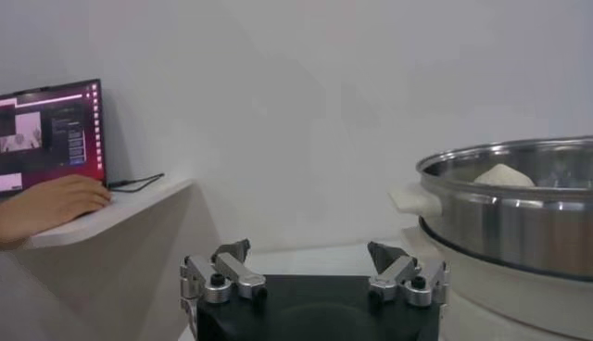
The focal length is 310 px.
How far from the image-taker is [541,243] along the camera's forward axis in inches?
9.55

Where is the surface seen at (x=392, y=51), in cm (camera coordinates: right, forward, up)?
(19.7, 63.3, 25.0)

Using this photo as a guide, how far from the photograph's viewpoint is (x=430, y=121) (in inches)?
25.36

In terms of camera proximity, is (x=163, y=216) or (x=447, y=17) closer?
(x=447, y=17)

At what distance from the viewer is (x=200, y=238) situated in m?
0.75

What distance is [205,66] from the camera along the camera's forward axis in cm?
68.2

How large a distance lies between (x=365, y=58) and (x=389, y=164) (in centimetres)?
23.1

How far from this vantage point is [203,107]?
698mm

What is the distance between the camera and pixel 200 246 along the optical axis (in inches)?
29.72

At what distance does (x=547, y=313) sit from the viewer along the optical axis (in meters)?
0.25

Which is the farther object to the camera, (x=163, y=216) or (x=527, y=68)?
(x=163, y=216)

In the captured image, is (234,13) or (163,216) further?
(163,216)

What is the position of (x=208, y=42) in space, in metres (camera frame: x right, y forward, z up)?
(-0.197, 0.673, 0.287)

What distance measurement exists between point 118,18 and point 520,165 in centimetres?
84.9

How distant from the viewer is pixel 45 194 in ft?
1.43

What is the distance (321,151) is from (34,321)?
942 mm

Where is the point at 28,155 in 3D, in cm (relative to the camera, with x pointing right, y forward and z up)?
(-63.8, 71.3, 3.9)

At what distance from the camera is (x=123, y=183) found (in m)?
0.71

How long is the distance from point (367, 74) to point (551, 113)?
375 millimetres

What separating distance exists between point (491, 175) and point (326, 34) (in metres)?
0.43

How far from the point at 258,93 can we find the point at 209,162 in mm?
198
